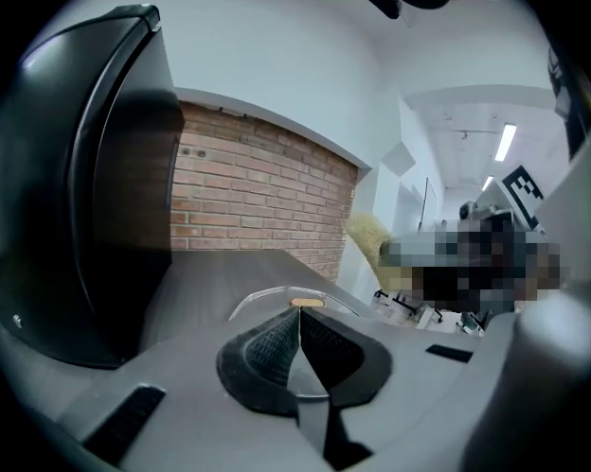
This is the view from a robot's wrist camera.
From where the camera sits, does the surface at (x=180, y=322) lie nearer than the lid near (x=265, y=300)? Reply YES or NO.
YES
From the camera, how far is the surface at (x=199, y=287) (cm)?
35.4 cm
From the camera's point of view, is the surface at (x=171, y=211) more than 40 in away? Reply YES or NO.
NO
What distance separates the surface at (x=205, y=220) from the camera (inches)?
23.7 in
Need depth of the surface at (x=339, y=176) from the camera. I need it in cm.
97.4 cm
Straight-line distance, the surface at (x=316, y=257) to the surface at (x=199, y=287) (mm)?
802 mm
